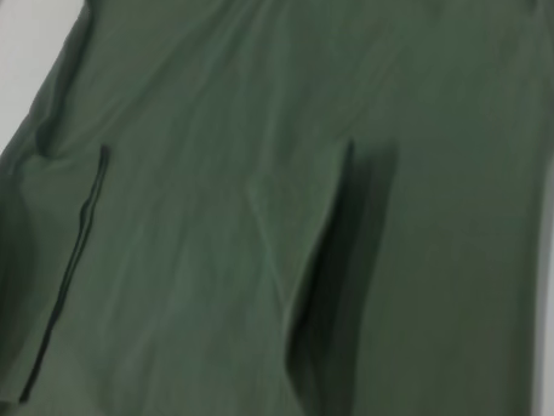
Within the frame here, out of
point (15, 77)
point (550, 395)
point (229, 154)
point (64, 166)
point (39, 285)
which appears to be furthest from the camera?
point (15, 77)

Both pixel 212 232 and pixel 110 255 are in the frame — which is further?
pixel 110 255

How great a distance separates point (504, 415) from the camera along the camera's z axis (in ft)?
0.765

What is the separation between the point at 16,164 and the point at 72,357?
228 mm

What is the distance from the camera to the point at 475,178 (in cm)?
28.2

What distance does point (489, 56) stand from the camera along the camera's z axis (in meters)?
0.308

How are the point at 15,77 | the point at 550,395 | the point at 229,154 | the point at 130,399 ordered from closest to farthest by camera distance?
the point at 550,395, the point at 130,399, the point at 229,154, the point at 15,77

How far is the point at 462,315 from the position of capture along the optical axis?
25.6 centimetres

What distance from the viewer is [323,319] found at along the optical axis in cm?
29.3

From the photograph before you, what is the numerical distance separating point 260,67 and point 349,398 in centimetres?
22.1

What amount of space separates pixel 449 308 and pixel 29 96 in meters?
0.545

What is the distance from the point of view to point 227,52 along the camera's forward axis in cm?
46.3

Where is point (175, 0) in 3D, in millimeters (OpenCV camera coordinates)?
(-77, -157, 565)

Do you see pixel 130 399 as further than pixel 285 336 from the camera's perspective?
Yes

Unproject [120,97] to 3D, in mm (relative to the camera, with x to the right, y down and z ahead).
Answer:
(-115, -81, 541)

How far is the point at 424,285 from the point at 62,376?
226mm

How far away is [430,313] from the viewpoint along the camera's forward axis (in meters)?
0.264

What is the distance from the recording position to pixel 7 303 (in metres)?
0.483

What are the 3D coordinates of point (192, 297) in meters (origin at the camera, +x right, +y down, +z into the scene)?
(-0.042, 0.044, 0.358)

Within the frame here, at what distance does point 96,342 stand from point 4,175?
0.786ft

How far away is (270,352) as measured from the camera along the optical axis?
0.996ft

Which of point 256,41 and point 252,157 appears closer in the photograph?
point 252,157

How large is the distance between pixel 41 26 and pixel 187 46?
0.339 metres
